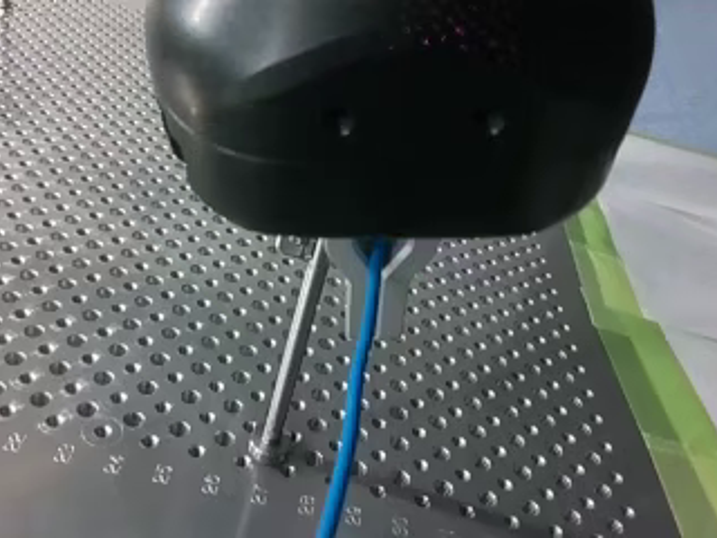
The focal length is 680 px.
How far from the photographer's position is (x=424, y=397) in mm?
350

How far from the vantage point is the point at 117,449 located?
0.275m

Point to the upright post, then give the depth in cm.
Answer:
[294,355], 26.2 cm

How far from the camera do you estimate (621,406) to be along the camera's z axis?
387mm

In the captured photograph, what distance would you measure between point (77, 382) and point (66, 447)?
0.037 meters

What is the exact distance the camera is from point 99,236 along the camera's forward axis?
39.2 cm

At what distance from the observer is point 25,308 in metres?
0.328

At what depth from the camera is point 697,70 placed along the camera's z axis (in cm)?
101.0

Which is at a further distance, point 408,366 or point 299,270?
point 299,270

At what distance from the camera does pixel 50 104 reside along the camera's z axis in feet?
1.688

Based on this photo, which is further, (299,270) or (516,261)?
(516,261)

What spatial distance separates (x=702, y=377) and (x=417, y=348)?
0.188 meters

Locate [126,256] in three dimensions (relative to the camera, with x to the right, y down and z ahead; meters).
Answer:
(-0.133, -0.007, 0.384)

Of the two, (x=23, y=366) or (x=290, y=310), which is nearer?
(x=23, y=366)

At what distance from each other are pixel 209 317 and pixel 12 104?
0.887 feet

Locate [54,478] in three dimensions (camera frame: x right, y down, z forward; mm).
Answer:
(-117, 81, 256)

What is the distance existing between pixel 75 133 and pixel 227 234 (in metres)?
0.154

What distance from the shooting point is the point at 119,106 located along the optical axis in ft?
1.780
